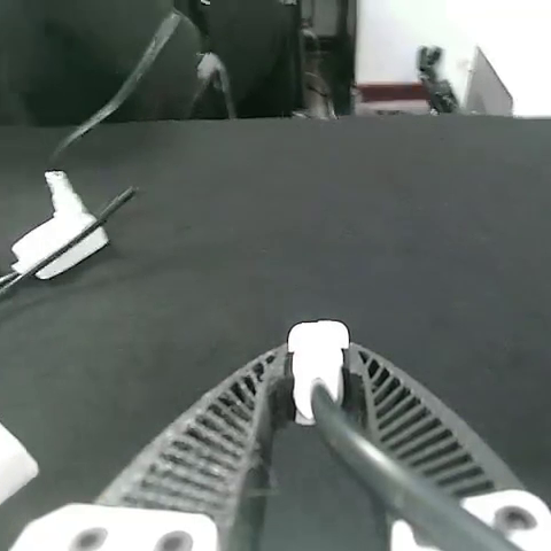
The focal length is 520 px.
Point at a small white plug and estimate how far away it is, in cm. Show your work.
Position in the image: (319, 350)
Edges: (292, 375), (342, 370)
Size in pixels = √((342 − 292)² + (375 − 370)²) = 50 px
Actual size ≈ 1.2 cm
Depth = focal length × actual size ÷ size in pixels = 520 × 1.2 ÷ 50 = 12.5 cm
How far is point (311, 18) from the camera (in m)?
1.640
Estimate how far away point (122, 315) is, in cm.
31.5
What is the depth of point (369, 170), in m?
0.398
